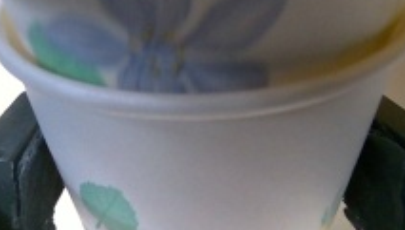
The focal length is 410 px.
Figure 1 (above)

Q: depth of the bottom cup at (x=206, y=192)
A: 59 mm
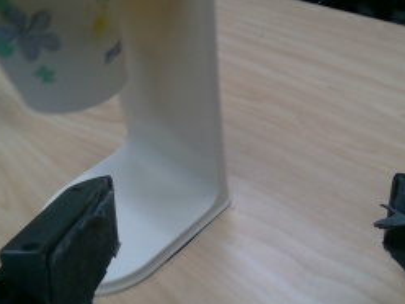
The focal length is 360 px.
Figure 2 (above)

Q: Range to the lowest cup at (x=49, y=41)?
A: 142 mm
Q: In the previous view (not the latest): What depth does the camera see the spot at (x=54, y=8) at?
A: 46 mm
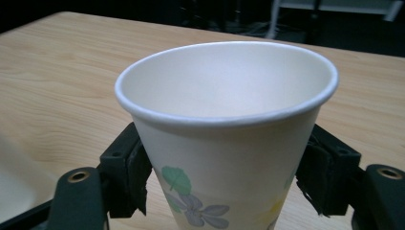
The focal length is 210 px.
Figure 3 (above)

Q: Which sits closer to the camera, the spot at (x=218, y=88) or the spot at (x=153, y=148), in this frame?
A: the spot at (x=153, y=148)
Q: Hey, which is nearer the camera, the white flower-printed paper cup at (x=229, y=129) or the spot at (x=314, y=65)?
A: the white flower-printed paper cup at (x=229, y=129)
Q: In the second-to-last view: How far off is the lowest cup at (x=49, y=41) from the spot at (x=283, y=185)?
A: 186 mm
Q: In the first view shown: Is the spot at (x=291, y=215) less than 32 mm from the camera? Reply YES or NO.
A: NO
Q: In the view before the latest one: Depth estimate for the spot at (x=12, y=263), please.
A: 63 mm
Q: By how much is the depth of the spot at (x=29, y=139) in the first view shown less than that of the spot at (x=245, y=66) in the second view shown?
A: 328 mm
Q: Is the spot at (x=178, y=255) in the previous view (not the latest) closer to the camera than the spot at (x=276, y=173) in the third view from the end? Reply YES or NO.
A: NO
